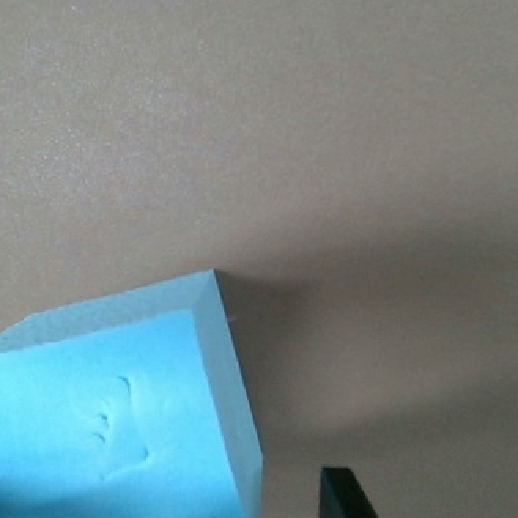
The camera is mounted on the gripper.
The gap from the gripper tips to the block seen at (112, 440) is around 4.8 centimetres.
